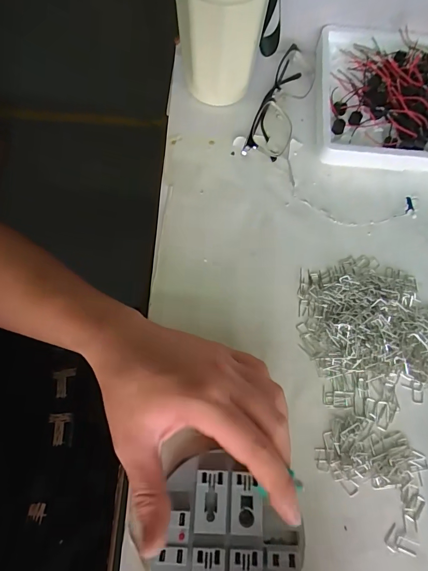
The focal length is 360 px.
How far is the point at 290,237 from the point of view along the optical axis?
1.104ft

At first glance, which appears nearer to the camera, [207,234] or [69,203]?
[207,234]

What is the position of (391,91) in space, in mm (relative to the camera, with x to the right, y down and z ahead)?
(174, -190, 355)

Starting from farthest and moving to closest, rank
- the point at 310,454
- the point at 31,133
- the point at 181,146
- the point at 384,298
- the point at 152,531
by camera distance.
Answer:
the point at 31,133 > the point at 181,146 > the point at 384,298 > the point at 310,454 > the point at 152,531

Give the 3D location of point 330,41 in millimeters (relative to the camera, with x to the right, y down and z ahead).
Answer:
(126, -263, 392)

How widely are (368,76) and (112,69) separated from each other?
0.94 metres

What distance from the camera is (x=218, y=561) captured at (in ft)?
0.76

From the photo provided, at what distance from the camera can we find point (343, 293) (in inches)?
12.35

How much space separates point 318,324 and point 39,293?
0.23 meters

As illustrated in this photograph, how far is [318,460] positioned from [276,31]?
41.1 cm

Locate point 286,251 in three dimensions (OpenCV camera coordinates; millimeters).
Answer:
(65, -31, 328)

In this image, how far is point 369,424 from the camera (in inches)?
11.12

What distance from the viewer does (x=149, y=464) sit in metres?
0.22

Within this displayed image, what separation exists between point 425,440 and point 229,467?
0.509 feet

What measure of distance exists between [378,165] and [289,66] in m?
0.16

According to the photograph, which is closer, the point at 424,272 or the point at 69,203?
the point at 424,272

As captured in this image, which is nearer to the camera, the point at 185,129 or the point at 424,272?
the point at 424,272

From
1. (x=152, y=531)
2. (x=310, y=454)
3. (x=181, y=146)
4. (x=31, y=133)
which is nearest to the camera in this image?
(x=152, y=531)

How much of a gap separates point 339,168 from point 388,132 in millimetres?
62

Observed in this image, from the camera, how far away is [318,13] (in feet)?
1.23

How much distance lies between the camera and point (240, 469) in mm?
250

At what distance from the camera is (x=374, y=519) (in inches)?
10.27

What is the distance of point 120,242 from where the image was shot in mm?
1276
